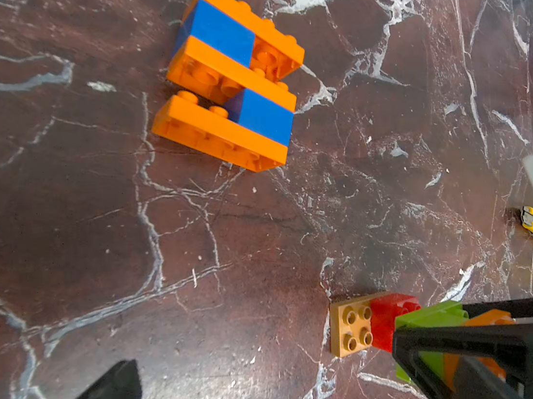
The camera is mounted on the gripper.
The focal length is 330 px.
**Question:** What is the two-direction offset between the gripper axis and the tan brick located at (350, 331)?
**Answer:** It's 3.9 centimeters to the right and 9.7 centimeters down in the gripper's frame.

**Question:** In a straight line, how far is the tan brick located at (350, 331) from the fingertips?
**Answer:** Estimated at 14.3 centimeters.

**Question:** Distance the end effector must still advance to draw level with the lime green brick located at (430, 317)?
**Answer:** Close to 7.7 centimeters.

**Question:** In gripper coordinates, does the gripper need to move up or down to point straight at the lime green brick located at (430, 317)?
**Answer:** It's down in the gripper's frame.

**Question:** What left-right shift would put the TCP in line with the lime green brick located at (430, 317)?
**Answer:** Estimate: 8.0 centimeters to the right.

